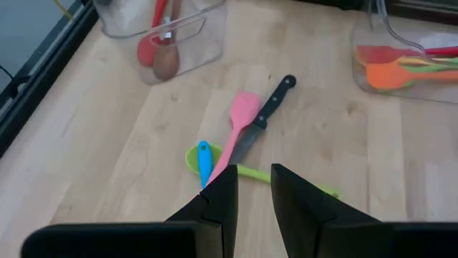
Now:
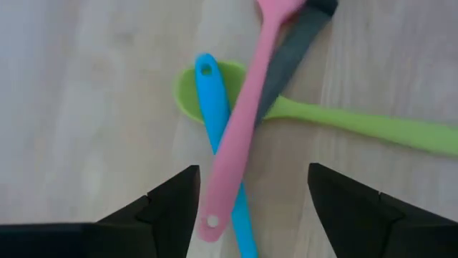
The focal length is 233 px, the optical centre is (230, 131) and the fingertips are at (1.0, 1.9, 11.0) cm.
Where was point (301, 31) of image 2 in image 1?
[249, 134]
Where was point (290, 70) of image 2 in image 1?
[243, 152]
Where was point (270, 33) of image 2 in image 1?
[235, 133]
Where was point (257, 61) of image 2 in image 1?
[228, 146]
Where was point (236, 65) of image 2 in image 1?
[218, 148]
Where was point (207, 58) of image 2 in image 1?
[204, 142]
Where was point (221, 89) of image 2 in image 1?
[210, 158]
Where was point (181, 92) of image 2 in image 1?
[189, 157]
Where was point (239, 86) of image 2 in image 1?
[218, 157]
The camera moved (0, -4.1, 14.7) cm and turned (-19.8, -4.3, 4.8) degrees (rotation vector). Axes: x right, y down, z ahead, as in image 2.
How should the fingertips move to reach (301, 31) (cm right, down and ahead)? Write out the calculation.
Same point in image 1: (249, 134)
Lens distortion: small
Without the rotation = (249, 134) rotated by (19.8, 4.3, -4.8) degrees = (265, 48)
Parallax in x = 265 - 301 = -36 px
Pixels from centre = 265 - 230 = 35 px
Depth = (focal length × move right - pixels from centre × move ahead) / parallax = (233 × 0 - 35 × 14.7) / (-36) = (0 - 514.5) / (-36) = -514.5 / (-36) = 14.3 cm
Right of the camera = (x - centre x) × depth / focal length = (301 - 230) × 14.3 / 233 = 4.4 cm
Down from the camera = (y - centre y) × depth / focal length = (31 - 131) × 14.3 / 233 = -6.1 cm
Offset = (right, down, depth) - fingertips = (4.4, -6.1, 14.3) - (1.0, 1.9, 11.0) = (3.4, -8.0, 3.3) cm
Would the fingertips close on that exact spot? no
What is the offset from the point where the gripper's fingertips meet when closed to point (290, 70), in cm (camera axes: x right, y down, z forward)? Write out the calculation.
Same point in image 1: (243, 152)
Lens distortion: small
Without the rotation = (243, 152) rotated by (19.8, 4.3, -4.8) degrees = (260, 68)
Parallax in x = 260 - 290 = -30 px
Pixels from centre = 260 - 230 = 30 px
Depth = (focal length × move right - pixels from centre × move ahead) / parallax = (233 × 0 - 30 × 14.7) / (-30) = (0 - 441) / (-30) = -441 / (-30) = 14.7 cm
Right of the camera = (x - centre x) × depth / focal length = (290 - 230) × 14.7 / 233 = 3.8 cm
Down from the camera = (y - centre y) × depth / focal length = (70 - 131) × 14.7 / 233 = -3.8 cm
Offset = (right, down, depth) - fingertips = (3.8, -3.8, 14.7) - (1.0, 1.9, 11.0) = (2.8, -5.7, 3.7) cm
Would the fingertips close on that exact spot? no
